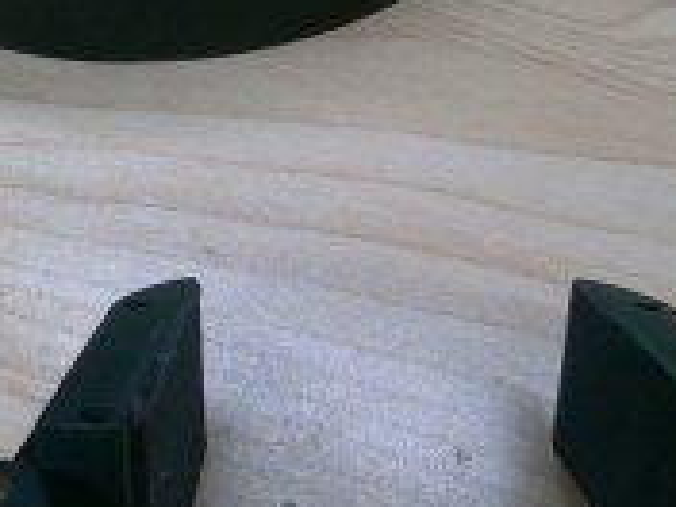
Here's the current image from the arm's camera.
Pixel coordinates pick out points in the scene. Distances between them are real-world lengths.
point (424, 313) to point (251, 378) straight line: 26 millimetres
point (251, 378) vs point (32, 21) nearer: point (251, 378)
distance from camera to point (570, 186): 133 millimetres
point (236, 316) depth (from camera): 118 millimetres
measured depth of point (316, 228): 127 millimetres
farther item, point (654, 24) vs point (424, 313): point (654, 24)
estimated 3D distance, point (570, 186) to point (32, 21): 91 millimetres
